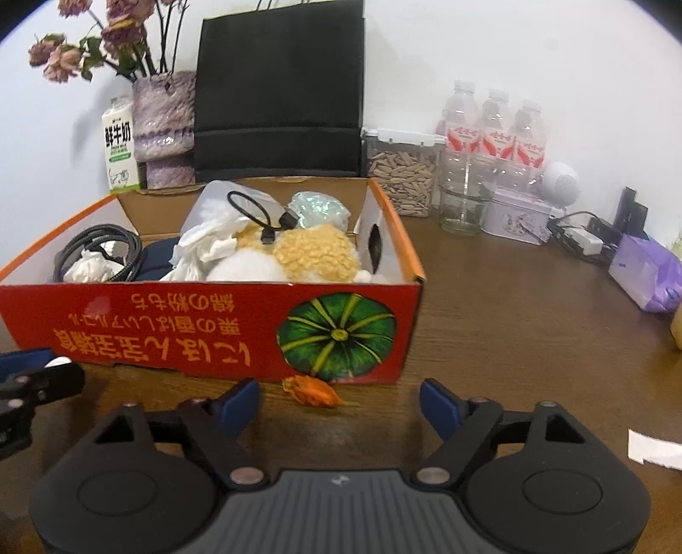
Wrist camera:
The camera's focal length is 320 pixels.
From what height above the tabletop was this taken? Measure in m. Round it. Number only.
0.14
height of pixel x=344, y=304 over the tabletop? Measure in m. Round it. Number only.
0.06
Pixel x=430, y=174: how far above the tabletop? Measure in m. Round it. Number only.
0.07
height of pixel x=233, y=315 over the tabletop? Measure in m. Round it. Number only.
0.05
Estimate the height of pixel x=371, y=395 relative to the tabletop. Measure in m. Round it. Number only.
0.00
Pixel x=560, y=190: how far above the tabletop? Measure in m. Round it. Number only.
0.08
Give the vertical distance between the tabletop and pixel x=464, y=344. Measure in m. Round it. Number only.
0.00
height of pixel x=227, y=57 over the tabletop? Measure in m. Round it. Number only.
0.24
